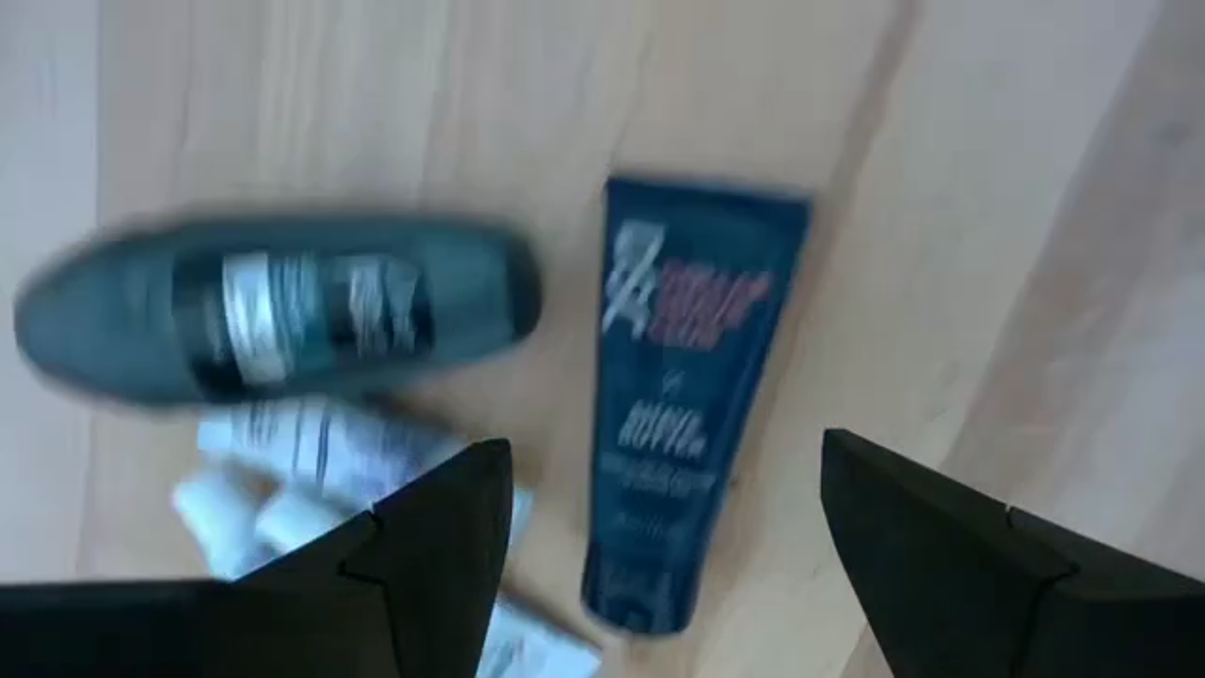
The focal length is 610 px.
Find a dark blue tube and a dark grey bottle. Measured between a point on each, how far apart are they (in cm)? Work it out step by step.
Dark blue tube: pixel (705, 242), depth ≈ 13.3 cm
Dark grey bottle: pixel (219, 309), depth ≈ 13.1 cm
Gap across the image ≈ 10.6 cm
Depth gap = 13.3 - 13.1 = 0.2 cm
Straight-line distance = √(gap across the image² + depth gap²) = √(10.6² + 0.2²) = 10.6 cm
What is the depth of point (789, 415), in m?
0.149
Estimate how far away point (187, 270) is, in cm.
13.0
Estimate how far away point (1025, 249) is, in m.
0.129
